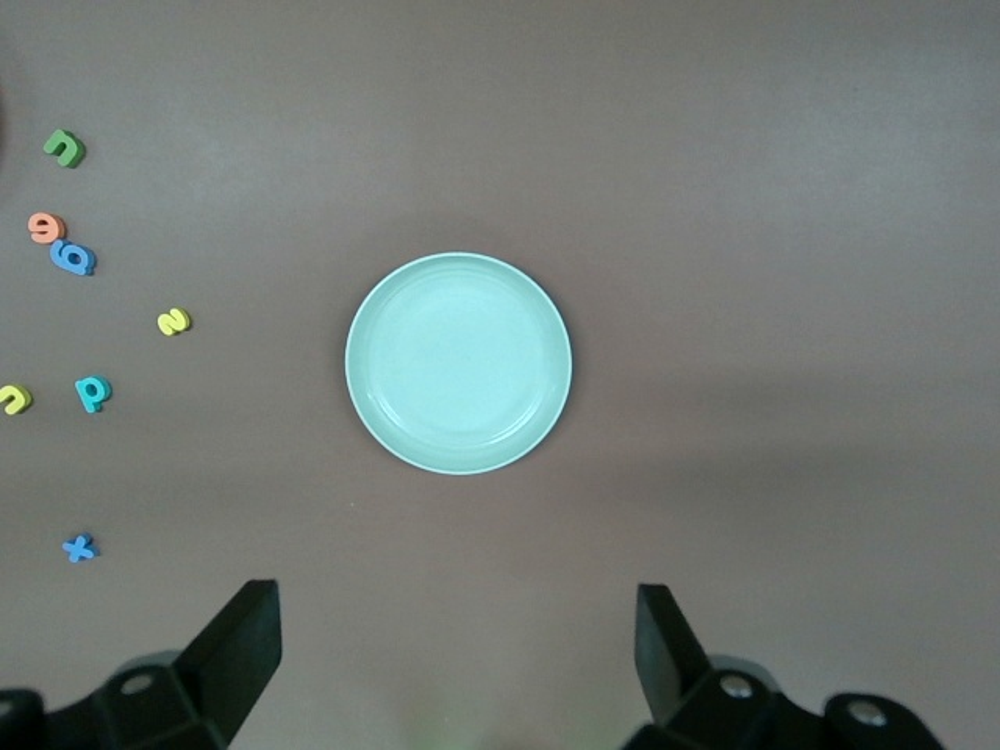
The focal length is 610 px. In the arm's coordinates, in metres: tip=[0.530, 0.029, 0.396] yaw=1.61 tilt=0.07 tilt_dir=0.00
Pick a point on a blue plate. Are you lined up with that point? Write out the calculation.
Blue plate: at (460, 360)
Going straight down, the gripper lands at: (488, 364)
Offset right in the image ≈ -0.026 m
Offset up in the image ≈ 0.005 m
Image right, in the arm's axes = (cos(yaw), sin(yaw)) = (cos(1.61), sin(1.61)) = (-0.039, 0.999)
Image up, in the arm's axes = (-sin(yaw), cos(yaw)) = (-0.999, -0.039)
Move = offset right × image right + offset up × image up = -0.026 × (-0.039, 0.999) + 0.005 × (-0.999, -0.039) = (-0.004, -0.026) m
Goal = tip + move = (0.530, 0.029) + (-0.004, -0.026) = (0.526, 0.003) m
Distance to move = √((-0.004)² + (-0.026)²) = 0.026 m
Lined up (within 0.02 m)? 0.026 ≥ 0.02, so no
